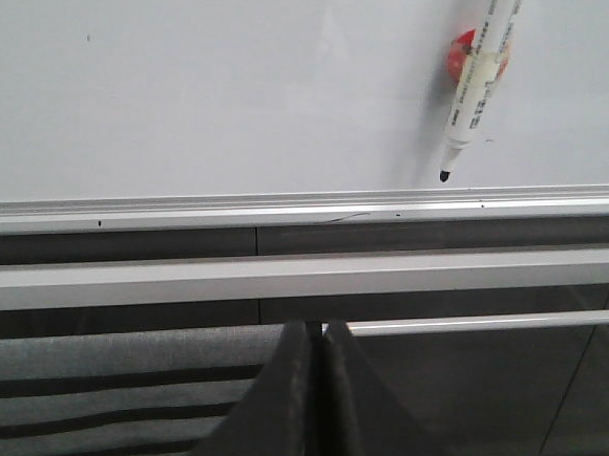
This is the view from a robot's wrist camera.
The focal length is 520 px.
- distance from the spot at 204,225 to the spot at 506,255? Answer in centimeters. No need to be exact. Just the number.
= 19
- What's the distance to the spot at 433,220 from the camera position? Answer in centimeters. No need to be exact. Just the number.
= 31
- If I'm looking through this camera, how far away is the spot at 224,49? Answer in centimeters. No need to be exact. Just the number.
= 24
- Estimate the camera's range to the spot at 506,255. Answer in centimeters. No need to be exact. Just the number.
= 33
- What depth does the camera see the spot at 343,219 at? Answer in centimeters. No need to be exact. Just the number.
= 30
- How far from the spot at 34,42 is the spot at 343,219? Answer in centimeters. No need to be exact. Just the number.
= 17
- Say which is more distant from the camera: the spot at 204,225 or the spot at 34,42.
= spot at 204,225
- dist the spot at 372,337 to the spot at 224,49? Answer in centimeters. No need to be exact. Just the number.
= 22
